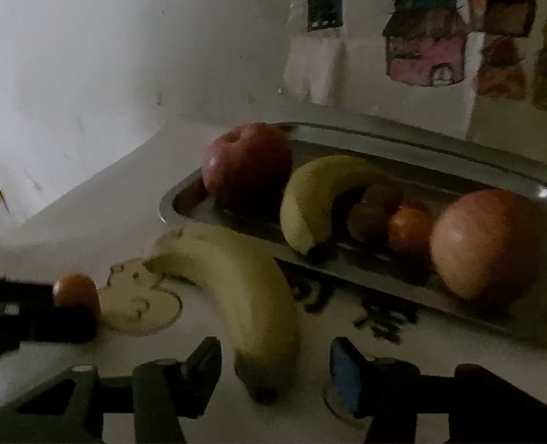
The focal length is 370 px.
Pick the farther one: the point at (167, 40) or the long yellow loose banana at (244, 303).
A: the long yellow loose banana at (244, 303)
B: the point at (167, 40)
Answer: B
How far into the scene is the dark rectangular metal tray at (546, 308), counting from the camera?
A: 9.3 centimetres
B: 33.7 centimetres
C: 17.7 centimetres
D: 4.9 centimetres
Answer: C
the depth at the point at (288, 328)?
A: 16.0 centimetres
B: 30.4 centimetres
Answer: A
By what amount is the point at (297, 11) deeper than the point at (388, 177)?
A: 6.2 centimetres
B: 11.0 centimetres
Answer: A
